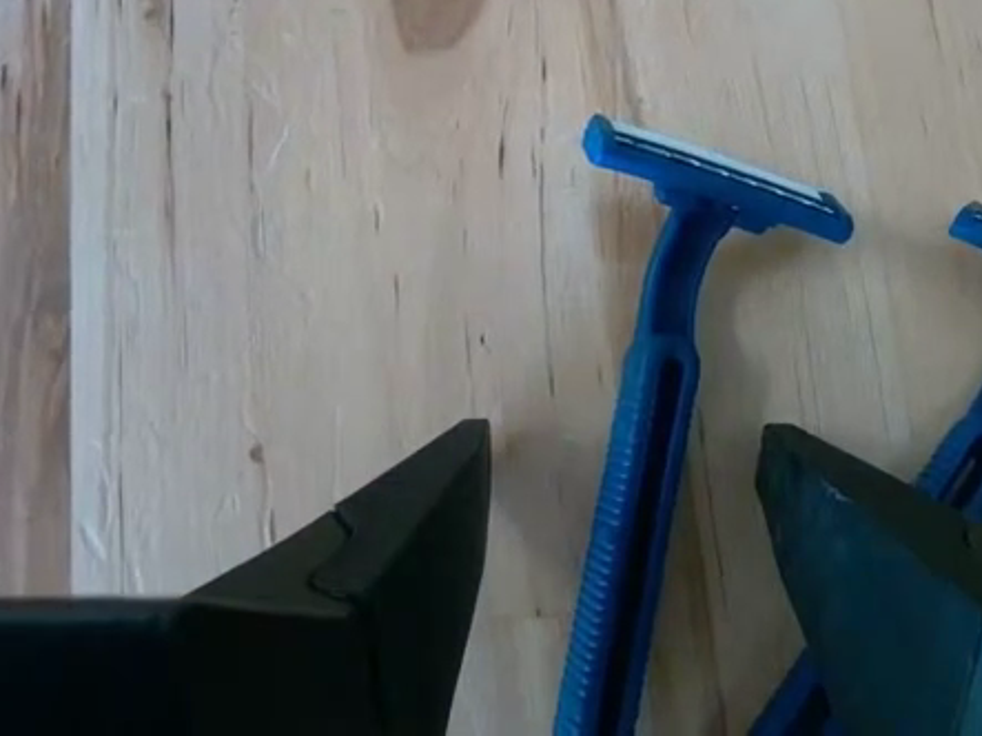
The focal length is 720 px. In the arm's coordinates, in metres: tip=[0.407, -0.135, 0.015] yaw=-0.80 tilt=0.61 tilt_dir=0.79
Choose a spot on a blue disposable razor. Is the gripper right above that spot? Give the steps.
Blue disposable razor: pixel (719, 193)
Spot straight below the gripper: (630, 468)
Gap right in the picture ≈ 0.012 m
Gap up in the picture ≈ 0.038 m
Picture right, in the arm's axes = (cos(yaw), sin(yaw)) = (cos(-0.80), sin(-0.80)) = (0.697, -0.717)
Picture up, in the arm's axes = (-sin(yaw), cos(yaw)) = (0.717, 0.697)
Move = gap right × picture right + gap up × picture up = 0.012 × (0.697, -0.717) + 0.038 × (0.717, 0.697) = (0.036, 0.018) m
Target = tip + move = (0.407, -0.135) + (0.036, 0.018) = (0.443, -0.117) m
Distance to move = √(0.036² + 0.018²) = 0.040 m
Lined up (within 0.02 m)? 0.040 ≥ 0.02, so no
